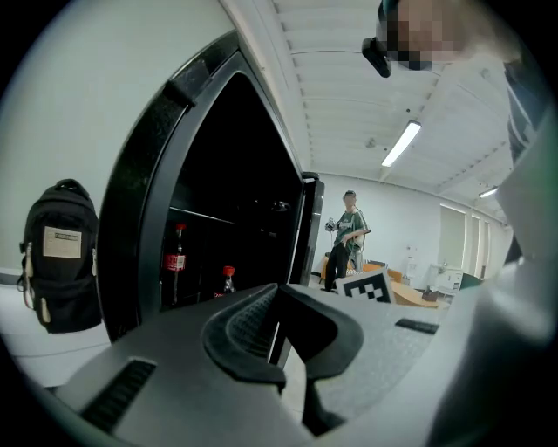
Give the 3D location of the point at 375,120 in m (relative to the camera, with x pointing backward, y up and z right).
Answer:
(-1.539, 1.628, 1.576)

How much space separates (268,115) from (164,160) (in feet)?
0.469

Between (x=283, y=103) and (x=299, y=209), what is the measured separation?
1915 millimetres

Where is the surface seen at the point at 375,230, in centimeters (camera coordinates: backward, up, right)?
(-290.6, -28.2, 246.6)

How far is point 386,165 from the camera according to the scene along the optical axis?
204.9 cm

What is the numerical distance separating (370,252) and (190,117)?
378.1 centimetres

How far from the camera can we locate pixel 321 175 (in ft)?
11.543

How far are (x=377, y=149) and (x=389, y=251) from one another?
8.007ft

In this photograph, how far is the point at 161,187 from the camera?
6.7 cm

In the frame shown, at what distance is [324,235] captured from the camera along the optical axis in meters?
3.255

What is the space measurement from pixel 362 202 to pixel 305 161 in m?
1.824

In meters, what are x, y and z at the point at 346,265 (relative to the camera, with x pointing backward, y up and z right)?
(-1.802, -0.697, 1.030)

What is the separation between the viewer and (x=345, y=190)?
327.1cm

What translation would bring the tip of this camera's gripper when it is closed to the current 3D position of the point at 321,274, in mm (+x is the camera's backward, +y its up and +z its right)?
(-2747, -1224, 989)

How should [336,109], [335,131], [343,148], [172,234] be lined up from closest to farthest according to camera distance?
[172,234] → [336,109] → [335,131] → [343,148]

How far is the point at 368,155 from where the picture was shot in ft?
8.071

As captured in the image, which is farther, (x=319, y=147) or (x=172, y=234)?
(x=319, y=147)

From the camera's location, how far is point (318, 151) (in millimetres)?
2867

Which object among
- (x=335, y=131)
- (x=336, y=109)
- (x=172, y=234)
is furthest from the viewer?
(x=335, y=131)

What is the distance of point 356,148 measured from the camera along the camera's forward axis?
239.2 cm

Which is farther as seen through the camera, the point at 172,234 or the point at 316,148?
the point at 316,148

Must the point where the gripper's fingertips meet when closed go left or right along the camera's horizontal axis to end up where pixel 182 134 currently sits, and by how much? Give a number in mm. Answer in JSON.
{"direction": "left", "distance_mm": 73}

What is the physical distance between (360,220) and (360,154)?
5.877 ft

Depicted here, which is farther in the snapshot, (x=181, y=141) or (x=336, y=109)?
(x=336, y=109)

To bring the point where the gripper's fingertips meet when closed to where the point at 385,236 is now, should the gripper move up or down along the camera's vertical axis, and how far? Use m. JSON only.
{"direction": "down", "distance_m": 0.363}

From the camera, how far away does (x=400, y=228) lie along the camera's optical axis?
8.864 ft

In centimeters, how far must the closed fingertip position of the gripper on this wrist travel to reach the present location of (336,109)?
253.1
